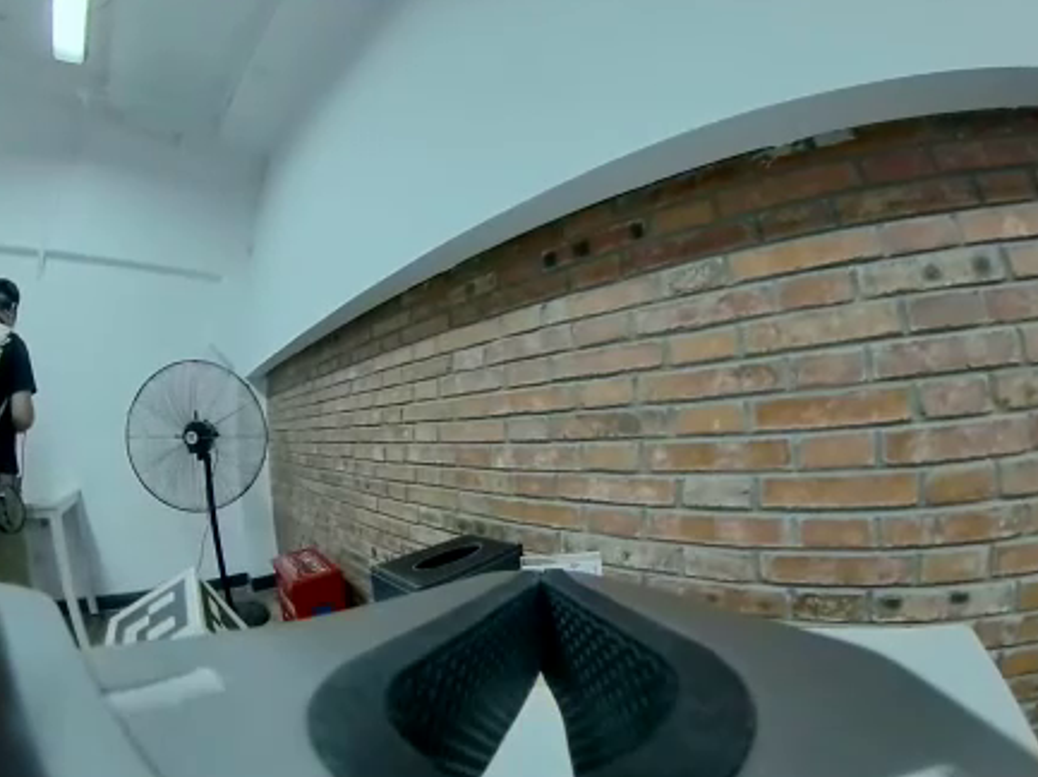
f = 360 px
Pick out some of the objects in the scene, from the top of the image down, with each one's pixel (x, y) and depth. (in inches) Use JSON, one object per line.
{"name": "black box", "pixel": [459, 557], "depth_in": 21.1}
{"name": "red box", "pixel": [308, 583], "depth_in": 44.3}

